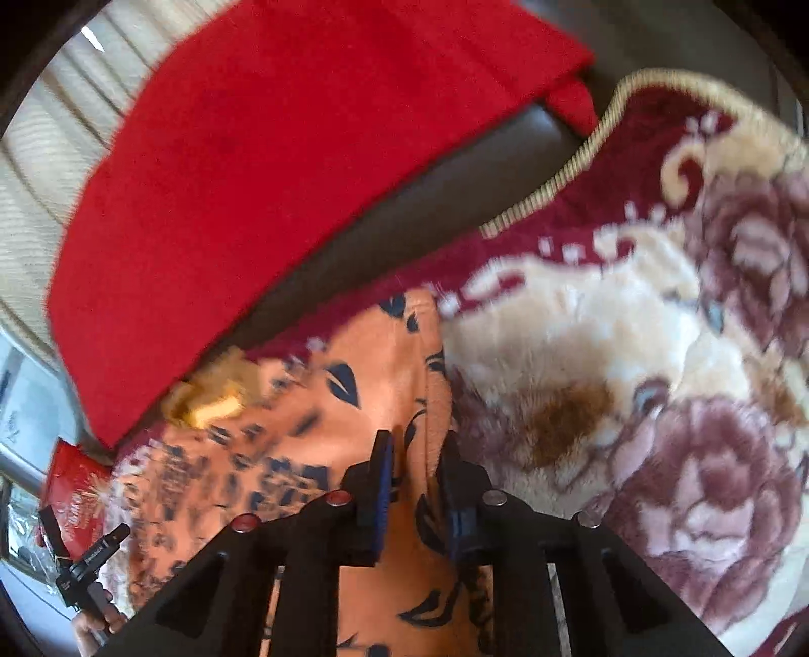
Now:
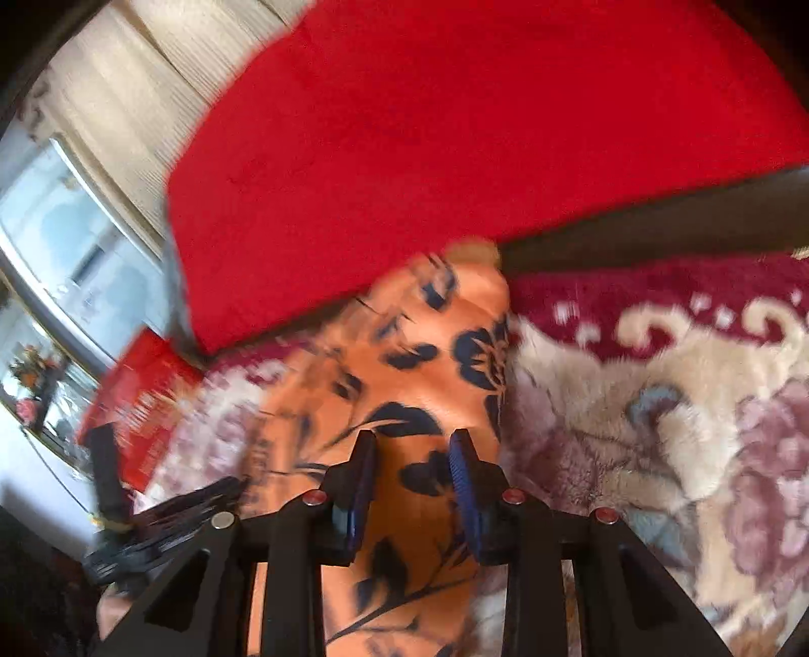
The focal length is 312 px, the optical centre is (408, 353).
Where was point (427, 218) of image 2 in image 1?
[180, 325]
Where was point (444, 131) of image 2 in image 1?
[174, 261]
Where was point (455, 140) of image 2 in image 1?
[180, 265]
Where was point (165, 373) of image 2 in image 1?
[83, 474]
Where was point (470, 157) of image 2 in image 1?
[188, 276]
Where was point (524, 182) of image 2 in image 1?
[216, 284]
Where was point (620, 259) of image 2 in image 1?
[281, 314]
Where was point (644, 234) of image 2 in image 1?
[292, 288]
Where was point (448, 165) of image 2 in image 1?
[180, 285]
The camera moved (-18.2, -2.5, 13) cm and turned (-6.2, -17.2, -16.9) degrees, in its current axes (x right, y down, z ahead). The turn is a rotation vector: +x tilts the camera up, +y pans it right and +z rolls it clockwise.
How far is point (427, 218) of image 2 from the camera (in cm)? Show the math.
Same point in image 1: (180, 325)
Lens distortion: too large to triangulate
Estimated depth ≈ 26.4 cm
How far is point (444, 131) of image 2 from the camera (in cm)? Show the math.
Same point in image 1: (174, 261)
Lens distortion: too large to triangulate
Estimated depth ≈ 22.4 cm
